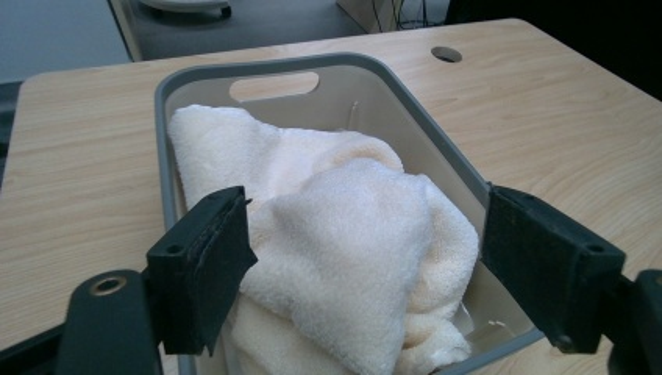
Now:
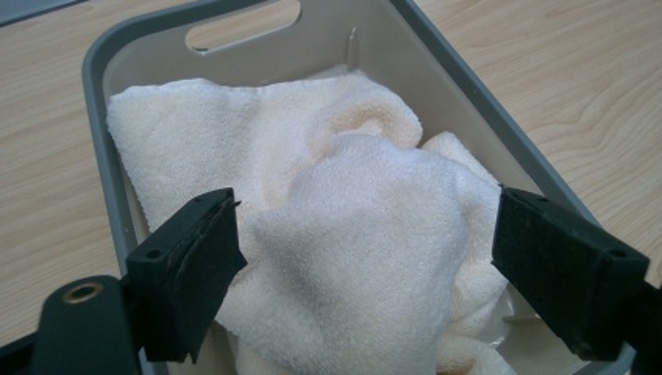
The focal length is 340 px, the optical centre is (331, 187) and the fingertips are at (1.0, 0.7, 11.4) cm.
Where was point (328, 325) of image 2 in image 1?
[325, 267]
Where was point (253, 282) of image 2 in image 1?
[265, 250]
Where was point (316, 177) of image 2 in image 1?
[324, 177]
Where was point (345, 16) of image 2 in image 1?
[351, 91]
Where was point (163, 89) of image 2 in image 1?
[216, 110]
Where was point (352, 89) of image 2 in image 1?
[351, 139]
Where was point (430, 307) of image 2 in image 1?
[402, 263]
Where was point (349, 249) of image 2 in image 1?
[346, 217]
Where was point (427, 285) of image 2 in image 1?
[401, 247]
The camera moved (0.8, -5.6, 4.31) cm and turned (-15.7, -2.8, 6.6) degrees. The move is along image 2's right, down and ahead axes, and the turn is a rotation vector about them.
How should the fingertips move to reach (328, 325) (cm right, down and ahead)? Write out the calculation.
In image 1: (325, 267)
Lens distortion: small
With the camera's turn undone = (325, 267) rotated by (15.7, 2.8, -6.6) degrees = (345, 172)
Parallax in y = 172 - 325 = -153 px
Pixels from centre = 172 - 187 = -15 px
Depth = (focal length * move down - pixels from centre * move ahead) / parallax = (340 * (-5.6) - (-15) * 4.31) / (-153) = (-1904 - (-64.65)) / (-153) = -1839.35 / (-153) = 12.0 cm
Right of the camera = (x - centre x) * depth / focal length = (328 - 331) * 12.0 / 340 = -0.1 cm
Down from the camera = (y - centre y) * depth / focal length = (325 - 187) * 12.0 / 340 = 4.9 cm
Offset = (right, down, depth) - fingertips = (-0.1, 4.9, 12.0) - (1.0, 0.7, 11.4) = (-1.1, 4.2, 0.6) cm
Between the fingers? no
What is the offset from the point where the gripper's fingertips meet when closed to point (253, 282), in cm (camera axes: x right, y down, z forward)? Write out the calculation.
In image 1: (265, 250)
Lens distortion: small
With the camera's turn undone = (265, 250) rotated by (15.7, 2.8, -6.6) degrees = (285, 162)
Parallax in y = 162 - 282 = -120 px
Pixels from centre = 162 - 187 = -25 px
Depth = (focal length * move down - pixels from centre * move ahead) / parallax = (340 * (-5.6) - (-25) * 4.31) / (-120) = (-1904 - (-107.75)) / (-120) = -1796.25 / (-120) = 15.0 cm
Right of the camera = (x - centre x) * depth / focal length = (253 - 331) * 15.0 / 340 = -3.4 cm
Down from the camera = (y - centre y) * depth / focal length = (282 - 187) * 15.0 / 340 = 4.2 cm
Offset = (right, down, depth) - fingertips = (-3.4, 4.2, 15.0) - (1.0, 0.7, 11.4) = (-4.4, 3.5, 3.6) cm
Between the fingers? no
